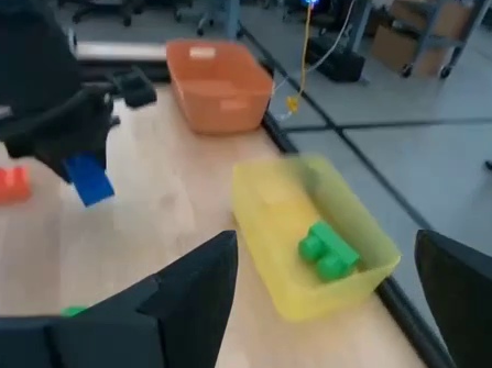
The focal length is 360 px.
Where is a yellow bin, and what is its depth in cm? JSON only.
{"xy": [293, 191], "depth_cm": 47.5}
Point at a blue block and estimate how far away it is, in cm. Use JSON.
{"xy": [85, 170], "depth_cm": 36.8}
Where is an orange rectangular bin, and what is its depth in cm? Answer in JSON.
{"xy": [221, 82], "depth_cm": 68.4}
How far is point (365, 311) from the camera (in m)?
0.37
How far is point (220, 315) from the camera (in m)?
0.09
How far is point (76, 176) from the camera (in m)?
0.36
